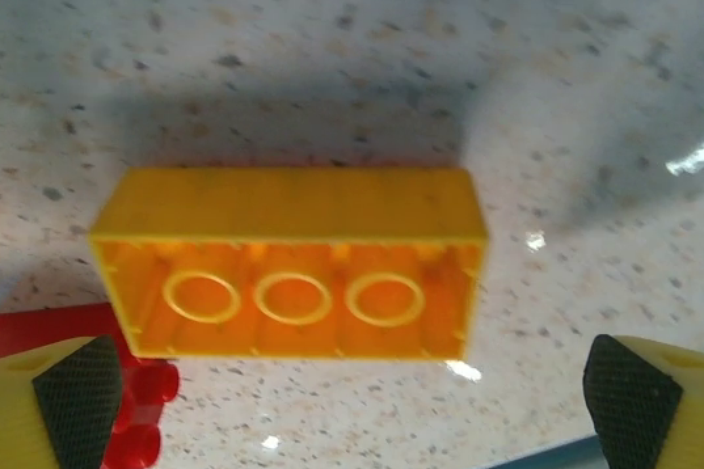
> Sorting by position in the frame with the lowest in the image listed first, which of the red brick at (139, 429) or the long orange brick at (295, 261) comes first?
The red brick
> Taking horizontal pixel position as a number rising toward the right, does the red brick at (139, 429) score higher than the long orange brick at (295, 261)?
No
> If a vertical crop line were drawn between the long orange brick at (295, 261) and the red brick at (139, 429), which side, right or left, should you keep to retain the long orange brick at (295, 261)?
Right
